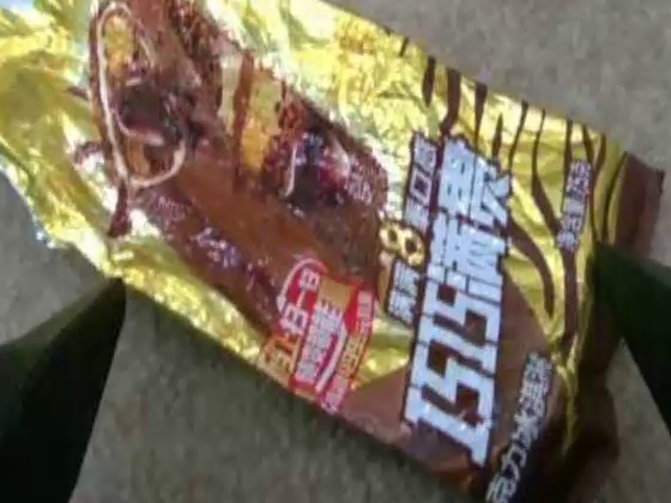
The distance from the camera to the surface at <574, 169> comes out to 126 millimetres.
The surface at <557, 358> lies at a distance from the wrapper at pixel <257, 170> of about 71 millimetres.
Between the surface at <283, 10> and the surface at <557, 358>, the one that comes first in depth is the surface at <557, 358>.
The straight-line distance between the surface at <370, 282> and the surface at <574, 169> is 47 millimetres.
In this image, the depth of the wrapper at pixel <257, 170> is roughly 136 millimetres.
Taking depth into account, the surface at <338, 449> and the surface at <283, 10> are 79 millimetres apart.
